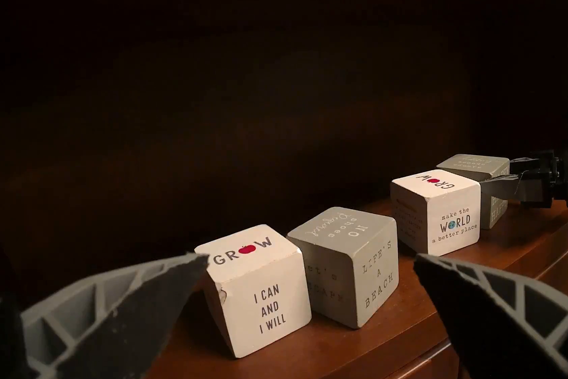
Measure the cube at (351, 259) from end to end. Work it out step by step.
Actual size ≈ 10.9 cm
Edges: (334, 207), (371, 316)
Apparent size = √((371 − 334)² + (316 − 207)²) = 115 px
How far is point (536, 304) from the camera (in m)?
0.068
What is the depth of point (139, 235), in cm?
43.0
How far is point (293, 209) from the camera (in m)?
0.532
